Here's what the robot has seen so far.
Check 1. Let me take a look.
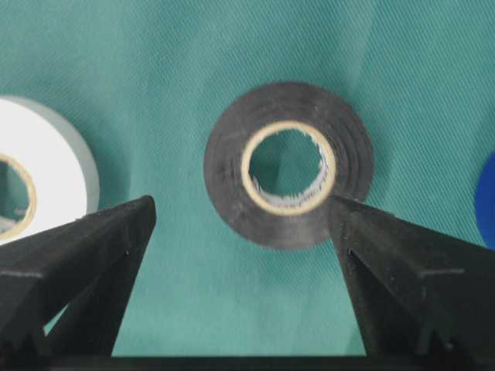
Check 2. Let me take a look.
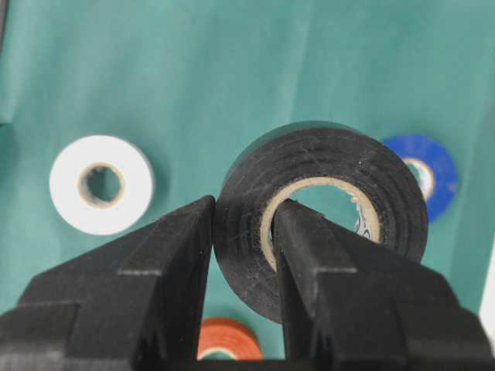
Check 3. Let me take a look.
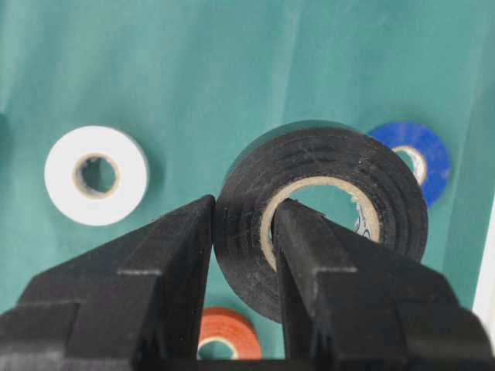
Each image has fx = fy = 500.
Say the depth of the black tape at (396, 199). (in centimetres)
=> about 14.3 cm
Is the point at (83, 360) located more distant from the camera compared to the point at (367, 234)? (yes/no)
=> no
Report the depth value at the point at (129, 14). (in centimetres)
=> about 36.7 cm
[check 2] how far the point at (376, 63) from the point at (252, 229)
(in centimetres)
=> about 27.4 cm
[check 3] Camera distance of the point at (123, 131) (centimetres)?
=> about 38.0 cm
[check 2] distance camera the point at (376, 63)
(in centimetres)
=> about 37.7 cm
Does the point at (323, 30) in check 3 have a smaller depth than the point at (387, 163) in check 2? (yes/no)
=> no
